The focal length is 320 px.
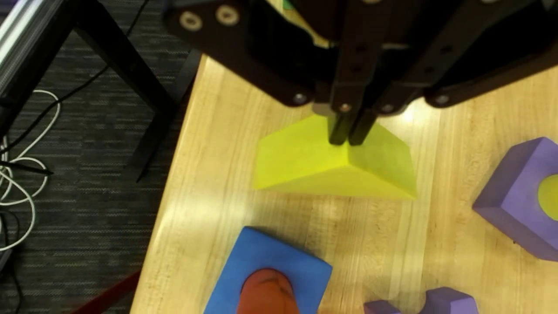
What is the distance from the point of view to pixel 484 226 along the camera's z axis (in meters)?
0.31

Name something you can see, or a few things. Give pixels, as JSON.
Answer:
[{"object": "yellow triangular block", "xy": [296, 155]}]

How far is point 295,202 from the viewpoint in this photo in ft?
0.99

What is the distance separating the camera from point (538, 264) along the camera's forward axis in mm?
312

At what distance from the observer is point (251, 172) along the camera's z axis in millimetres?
303

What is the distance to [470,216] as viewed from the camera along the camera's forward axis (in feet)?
1.02

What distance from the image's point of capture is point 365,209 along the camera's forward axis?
0.31 meters
